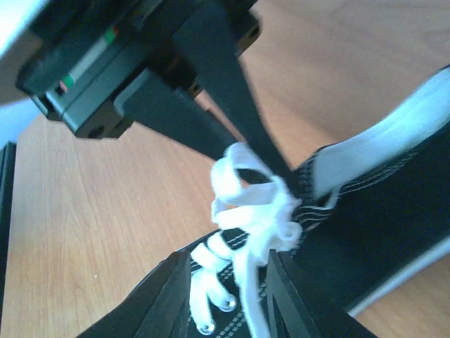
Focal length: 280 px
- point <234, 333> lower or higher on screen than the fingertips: Lower
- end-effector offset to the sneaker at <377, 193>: Right: 0.074 metres, up: 0.001 metres and forward: 0.048 metres
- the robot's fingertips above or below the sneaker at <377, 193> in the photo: Below
